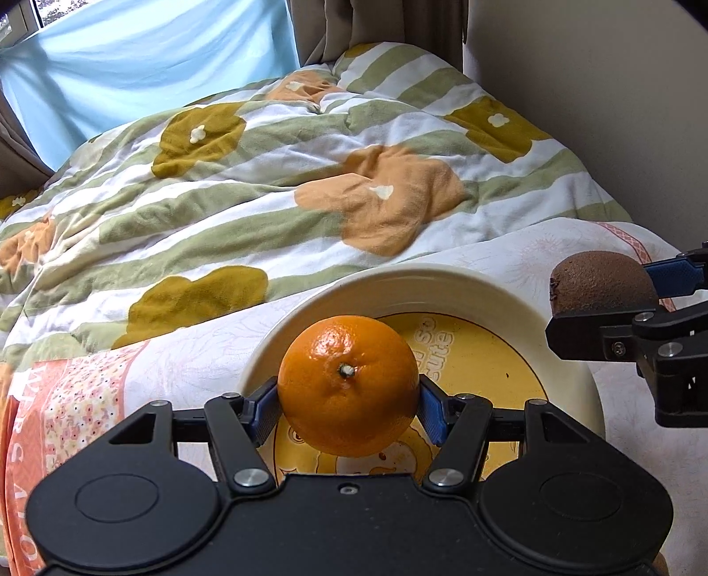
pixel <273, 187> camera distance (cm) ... 57
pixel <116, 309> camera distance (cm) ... 47
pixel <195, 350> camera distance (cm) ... 22
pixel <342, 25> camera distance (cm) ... 71
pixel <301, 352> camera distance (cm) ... 13
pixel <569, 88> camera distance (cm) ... 59
